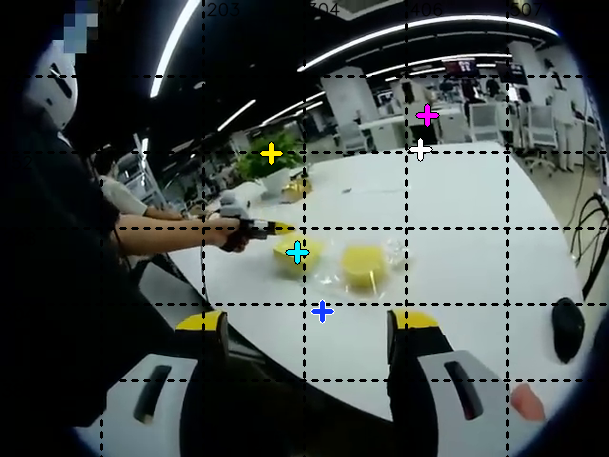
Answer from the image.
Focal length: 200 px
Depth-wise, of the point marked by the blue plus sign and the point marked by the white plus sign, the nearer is the point marked by the blue plus sign.
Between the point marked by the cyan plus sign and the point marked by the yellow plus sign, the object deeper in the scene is the point marked by the yellow plus sign.
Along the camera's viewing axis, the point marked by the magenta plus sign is 196.4 centimetres out.
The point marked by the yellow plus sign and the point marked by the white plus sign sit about 77.5 centimetres from each other.
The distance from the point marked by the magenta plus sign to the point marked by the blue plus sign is 275.9 centimetres.
